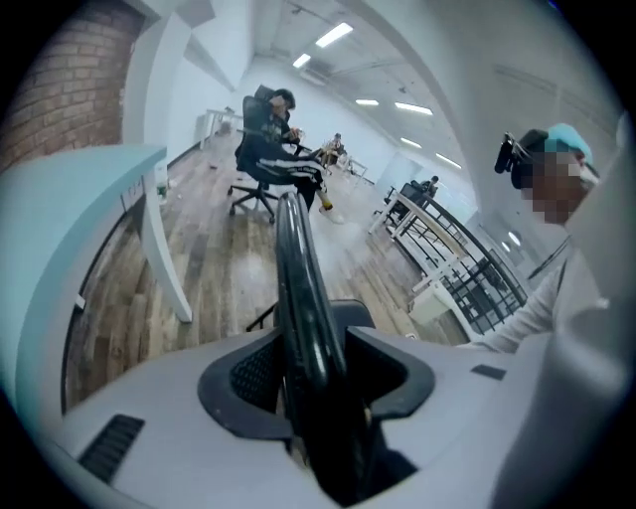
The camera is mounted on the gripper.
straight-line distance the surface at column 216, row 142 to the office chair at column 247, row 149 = 2.9 m
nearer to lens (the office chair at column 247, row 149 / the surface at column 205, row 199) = the office chair at column 247, row 149
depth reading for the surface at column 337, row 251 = 1.6 m
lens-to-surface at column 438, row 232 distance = 1.4 m
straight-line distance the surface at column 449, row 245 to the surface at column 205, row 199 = 2.6 m
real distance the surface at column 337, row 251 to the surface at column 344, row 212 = 1.2 m
